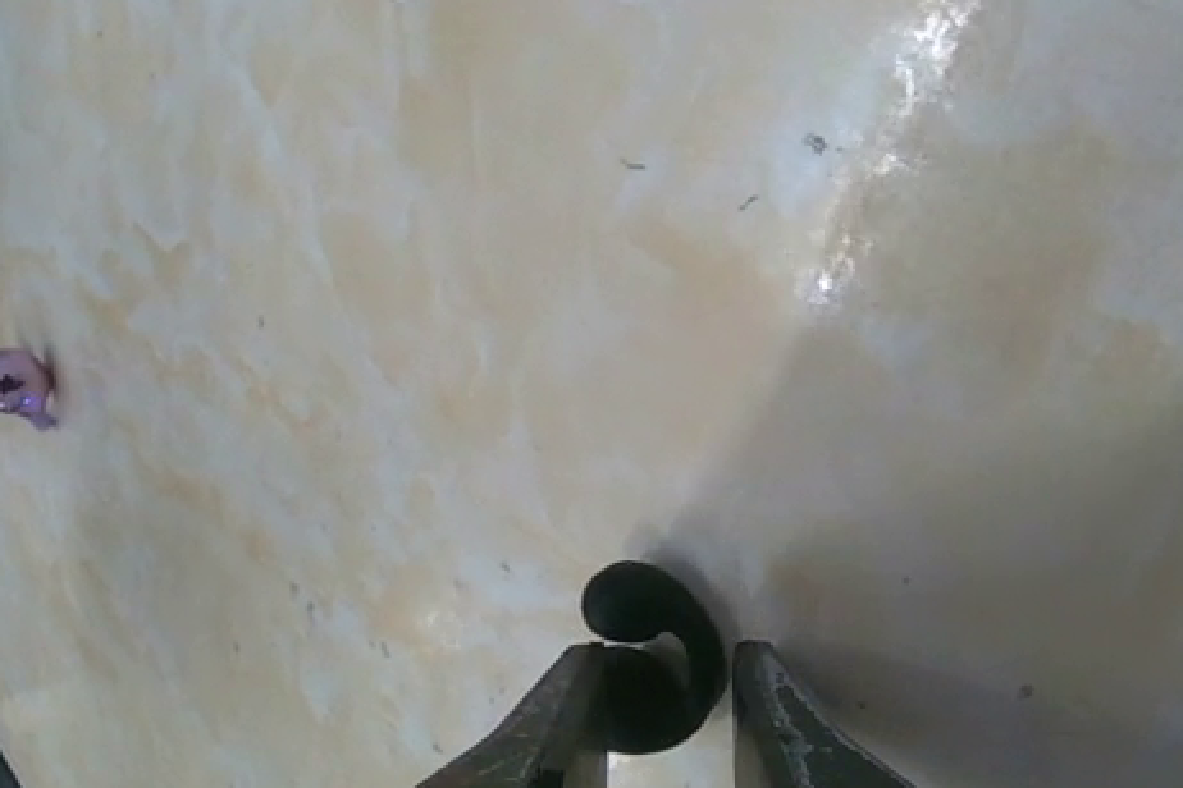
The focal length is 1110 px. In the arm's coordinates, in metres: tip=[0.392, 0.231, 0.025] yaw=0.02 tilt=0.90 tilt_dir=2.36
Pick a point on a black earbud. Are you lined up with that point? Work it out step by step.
Black earbud: pixel (656, 653)
Going straight down, the gripper lands at: (695, 654)
Error right in the image ≈ -0.005 m
Error up in the image ≈ -0.001 m
Image right, in the arm's axes = (cos(yaw), sin(yaw)) = (cos(0.02), sin(0.02)) = (1.000, 0.020)
Image up, in the arm's axes = (-sin(yaw), cos(yaw)) = (-0.020, 1.000)
Move = error right · image right + error up · image up = -0.005 · (1.000, 0.020) + (-0.001) · (-0.020, 1.000) = (-0.005, -0.001) m
New position = tip + move = (0.392, 0.231) + (-0.005, -0.001) = (0.387, 0.230) m
Distance to move = √((-0.005)² + (-0.001)²) = 0.005 m
Lined up (within 0.02 m)? 0.005 < 0.02, so yes
